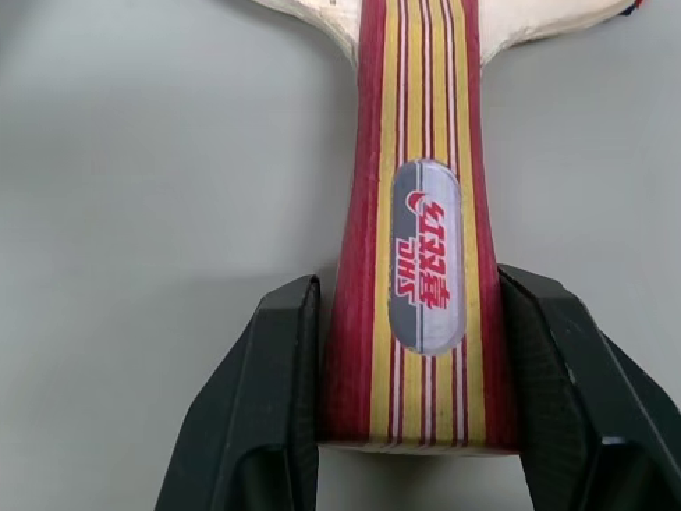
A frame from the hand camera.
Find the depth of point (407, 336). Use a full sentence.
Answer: In this image, the depth of point (407, 336) is roughly 0.08 m.
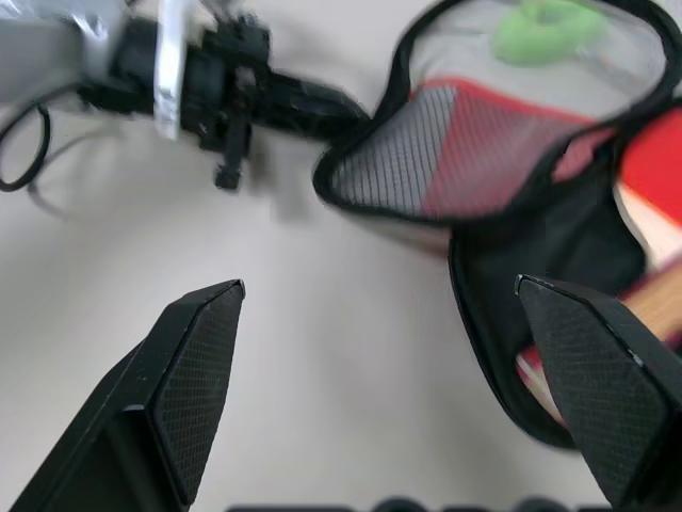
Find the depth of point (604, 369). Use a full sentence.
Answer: In this image, the depth of point (604, 369) is roughly 0.07 m.
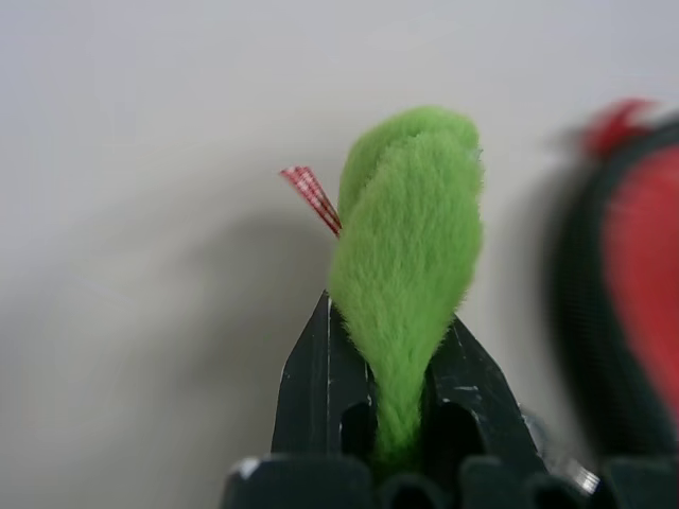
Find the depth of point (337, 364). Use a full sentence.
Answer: In this image, the depth of point (337, 364) is roughly 0.07 m.
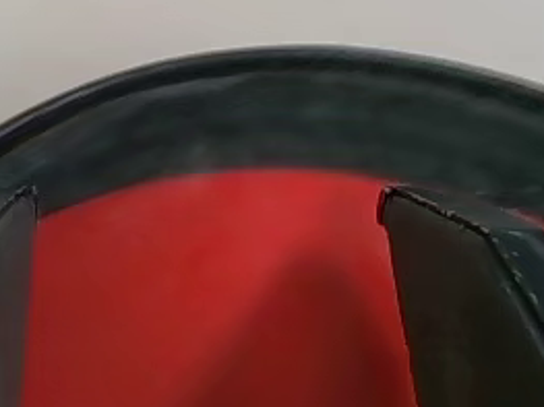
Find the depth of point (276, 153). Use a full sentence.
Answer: In this image, the depth of point (276, 153) is roughly 0.13 m.
